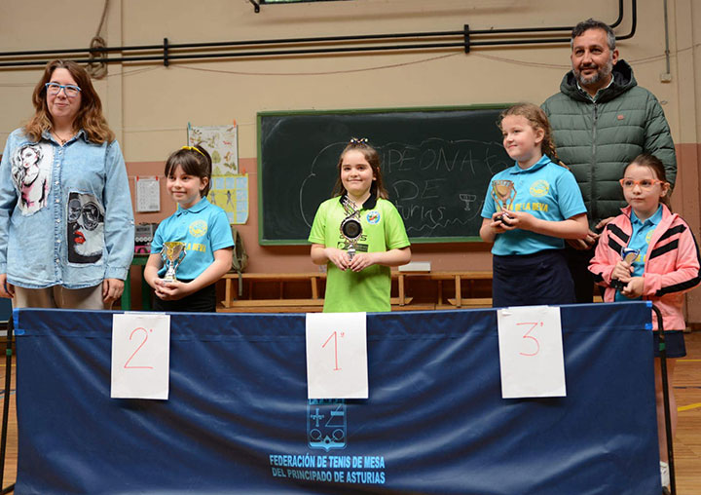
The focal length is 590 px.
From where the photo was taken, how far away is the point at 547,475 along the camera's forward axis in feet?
5.46

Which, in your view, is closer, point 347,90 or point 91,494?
point 91,494

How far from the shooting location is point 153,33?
6.05m

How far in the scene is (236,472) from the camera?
177 centimetres

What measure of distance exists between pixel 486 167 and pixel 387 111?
112 centimetres

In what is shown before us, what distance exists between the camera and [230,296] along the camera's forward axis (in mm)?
5566

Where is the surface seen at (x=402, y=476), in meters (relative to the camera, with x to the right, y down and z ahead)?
(0.15, 0.67, 1.71)

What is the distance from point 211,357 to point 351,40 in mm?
4746

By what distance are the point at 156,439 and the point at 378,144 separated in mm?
4452

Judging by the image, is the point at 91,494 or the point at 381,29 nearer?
the point at 91,494

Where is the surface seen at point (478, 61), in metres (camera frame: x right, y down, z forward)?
(1.26, -1.83, 5.80)

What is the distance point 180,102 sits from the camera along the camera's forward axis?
19.7 ft

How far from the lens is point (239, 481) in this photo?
5.79ft

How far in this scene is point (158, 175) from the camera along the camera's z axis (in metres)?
6.03

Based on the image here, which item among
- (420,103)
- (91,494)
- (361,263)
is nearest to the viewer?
(91,494)

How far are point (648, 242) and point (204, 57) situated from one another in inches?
197

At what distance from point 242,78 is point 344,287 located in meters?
4.25

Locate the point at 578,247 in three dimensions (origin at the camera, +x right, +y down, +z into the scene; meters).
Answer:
(0.91, 0.00, 2.34)

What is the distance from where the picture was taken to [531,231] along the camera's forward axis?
7.08 feet

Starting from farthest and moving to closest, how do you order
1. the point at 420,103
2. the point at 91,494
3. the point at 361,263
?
the point at 420,103 → the point at 361,263 → the point at 91,494

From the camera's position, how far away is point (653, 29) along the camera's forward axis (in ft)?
18.6

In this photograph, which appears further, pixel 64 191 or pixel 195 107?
pixel 195 107

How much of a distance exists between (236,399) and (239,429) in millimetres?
90
